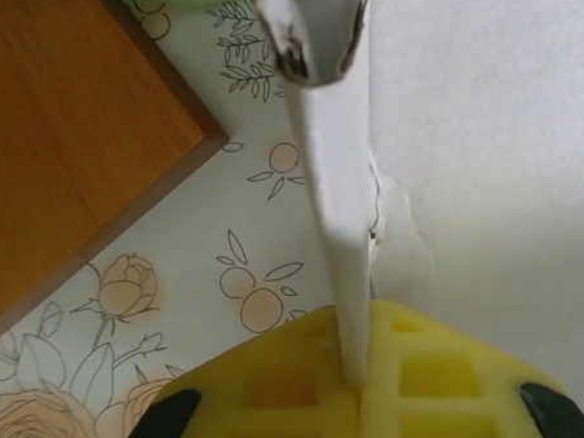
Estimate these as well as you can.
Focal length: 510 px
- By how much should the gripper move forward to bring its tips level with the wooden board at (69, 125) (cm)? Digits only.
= 4.4
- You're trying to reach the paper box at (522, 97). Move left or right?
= right
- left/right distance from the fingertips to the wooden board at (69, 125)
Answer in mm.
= left 71
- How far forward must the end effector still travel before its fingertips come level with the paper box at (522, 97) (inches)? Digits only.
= 1.6
